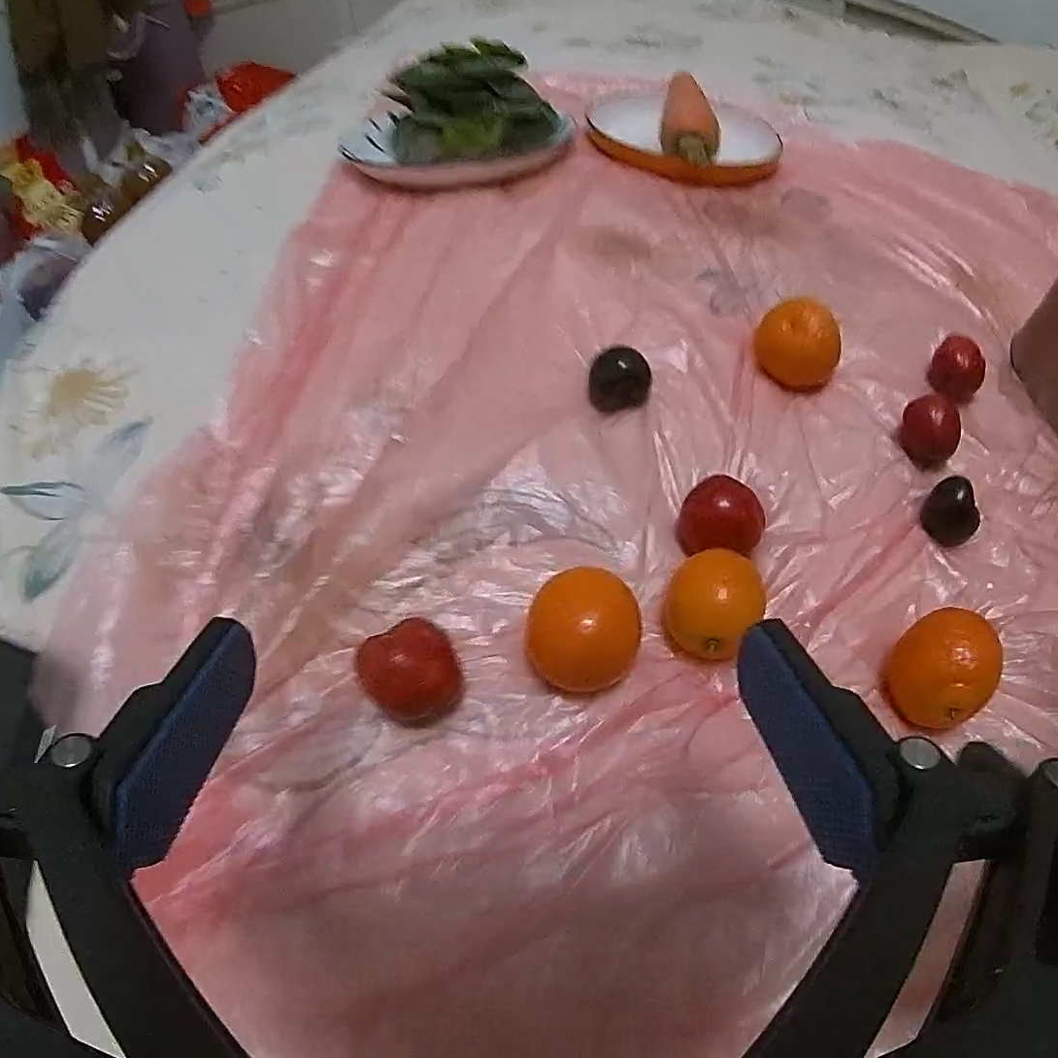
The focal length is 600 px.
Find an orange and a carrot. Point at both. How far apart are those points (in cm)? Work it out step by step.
Orange: pixel (583, 628), depth ≈ 17.6 cm
Carrot: pixel (685, 136), depth ≈ 38.0 cm
Difference in the image plane ≈ 31.1 cm
Depth difference = 38.0 - 17.6 = 20.4 cm
Distance = sqrt(difference in the image plane^2 + depth difference^2) = sqrt(31.1^2 + 20.4^2) = 37.2 cm
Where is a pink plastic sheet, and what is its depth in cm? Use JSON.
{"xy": [392, 403], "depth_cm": 25.6}
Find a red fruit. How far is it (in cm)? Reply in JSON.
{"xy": [409, 667], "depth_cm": 17.2}
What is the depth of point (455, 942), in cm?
12.8
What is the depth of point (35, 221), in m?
1.120
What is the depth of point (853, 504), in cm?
21.8
